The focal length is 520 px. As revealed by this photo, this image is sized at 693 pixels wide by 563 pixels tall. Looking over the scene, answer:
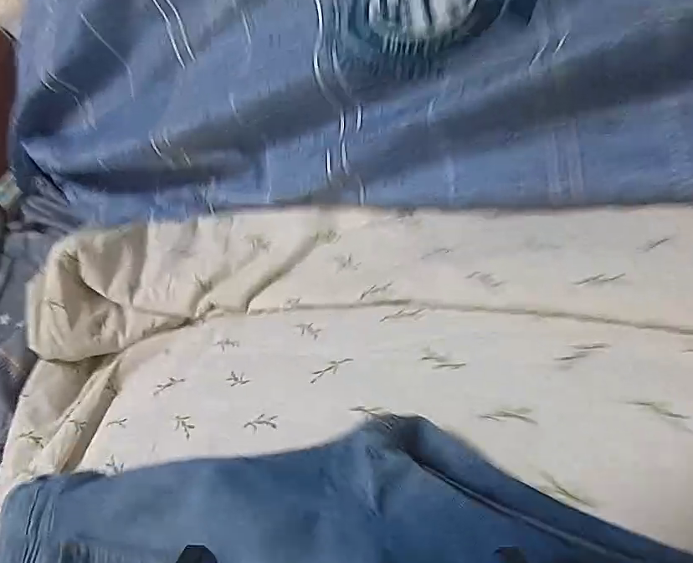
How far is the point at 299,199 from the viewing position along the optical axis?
0.41 metres

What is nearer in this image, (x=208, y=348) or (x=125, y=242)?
(x=208, y=348)

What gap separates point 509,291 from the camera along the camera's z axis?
276mm

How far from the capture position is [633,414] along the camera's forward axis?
19.0 cm

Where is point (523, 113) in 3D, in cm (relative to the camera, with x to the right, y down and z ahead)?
(11.0, -11.3, 30.5)

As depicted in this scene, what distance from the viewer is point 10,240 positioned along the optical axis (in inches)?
20.20

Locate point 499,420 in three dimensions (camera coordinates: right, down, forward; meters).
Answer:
(0.069, 0.061, 0.218)

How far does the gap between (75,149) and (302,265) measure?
296mm

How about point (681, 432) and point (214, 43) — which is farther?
point (214, 43)

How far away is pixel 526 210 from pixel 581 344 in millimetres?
121

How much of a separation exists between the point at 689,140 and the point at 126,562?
1.259 ft

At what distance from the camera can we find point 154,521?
0.20 metres

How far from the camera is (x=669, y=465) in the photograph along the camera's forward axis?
166 millimetres

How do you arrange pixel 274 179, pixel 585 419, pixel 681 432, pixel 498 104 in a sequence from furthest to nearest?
pixel 274 179 → pixel 498 104 → pixel 585 419 → pixel 681 432

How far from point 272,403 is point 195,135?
9.49 inches

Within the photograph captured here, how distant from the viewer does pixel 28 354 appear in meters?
0.40

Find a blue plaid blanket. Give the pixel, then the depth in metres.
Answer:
(590, 77), 0.274 metres

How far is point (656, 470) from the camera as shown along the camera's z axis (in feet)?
0.55
